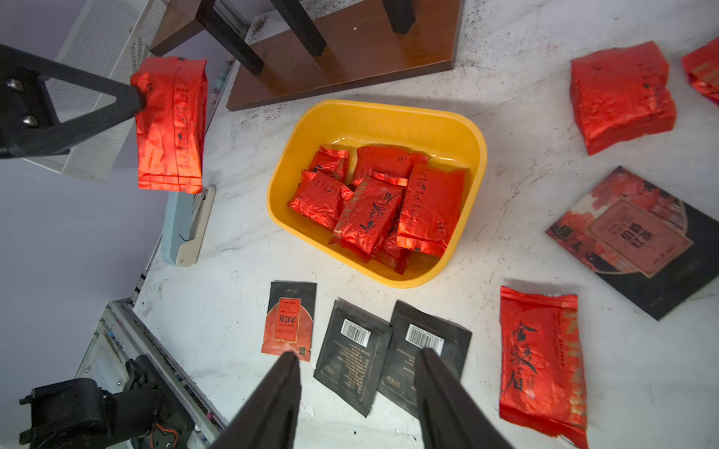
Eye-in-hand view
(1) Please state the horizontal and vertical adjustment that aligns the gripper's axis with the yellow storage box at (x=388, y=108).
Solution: right 34 millimeters / up 66 millimeters
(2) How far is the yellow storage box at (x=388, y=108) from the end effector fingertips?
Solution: 243 millimeters
